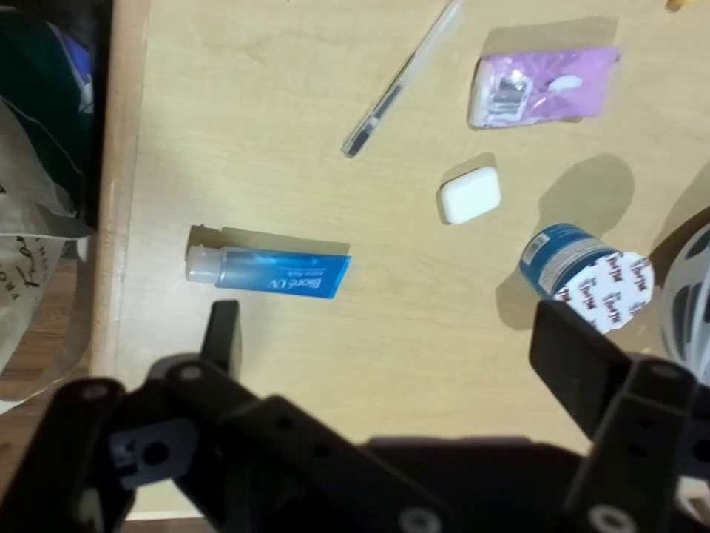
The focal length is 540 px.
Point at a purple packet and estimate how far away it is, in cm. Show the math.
Pixel: (544, 86)
Edges: (471, 93), (607, 82)
Size in pixels = √((607 − 471)² + (93 − 82)²) = 136 px
Physical size ≈ 11.1 cm
Depth = focal length × physical size / size in pixels = 540 × 11.1 / 136 = 44.1 cm
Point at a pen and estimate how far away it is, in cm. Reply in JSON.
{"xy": [401, 79], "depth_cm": 44.0}
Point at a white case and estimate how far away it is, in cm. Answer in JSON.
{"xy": [470, 195], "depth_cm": 48.6}
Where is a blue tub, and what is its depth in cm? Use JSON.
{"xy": [566, 258], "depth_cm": 50.0}
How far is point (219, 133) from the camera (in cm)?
43.7
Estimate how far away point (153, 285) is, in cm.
49.6
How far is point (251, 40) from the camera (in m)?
0.406
